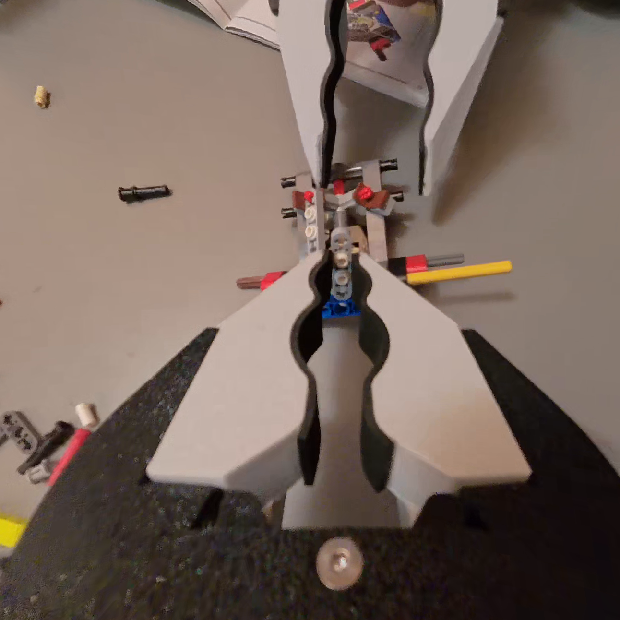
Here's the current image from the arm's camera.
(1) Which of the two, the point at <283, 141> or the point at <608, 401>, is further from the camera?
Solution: the point at <283, 141>
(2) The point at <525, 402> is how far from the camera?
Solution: about 7.5 centimetres
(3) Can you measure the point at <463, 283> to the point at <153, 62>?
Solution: about 22.5 centimetres
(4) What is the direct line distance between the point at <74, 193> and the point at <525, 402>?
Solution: about 23.7 centimetres
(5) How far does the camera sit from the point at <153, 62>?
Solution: about 23.8 centimetres
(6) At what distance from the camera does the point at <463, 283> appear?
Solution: about 17.2 centimetres
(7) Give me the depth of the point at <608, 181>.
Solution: about 17.5 centimetres
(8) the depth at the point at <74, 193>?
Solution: about 21.9 centimetres
